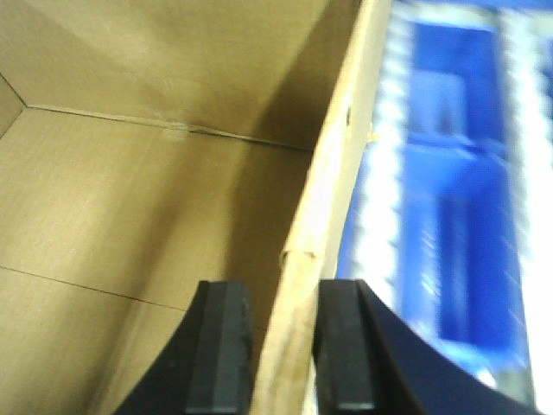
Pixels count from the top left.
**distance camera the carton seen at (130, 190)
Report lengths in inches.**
The depth is 13.5 inches.

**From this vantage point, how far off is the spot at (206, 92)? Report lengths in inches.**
Estimated at 13.0 inches.

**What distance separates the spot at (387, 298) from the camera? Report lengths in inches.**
I'd say 13.4 inches.

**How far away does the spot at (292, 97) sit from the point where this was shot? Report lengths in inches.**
12.1 inches, roughly.

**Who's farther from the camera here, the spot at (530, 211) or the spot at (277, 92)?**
It's the spot at (530, 211).

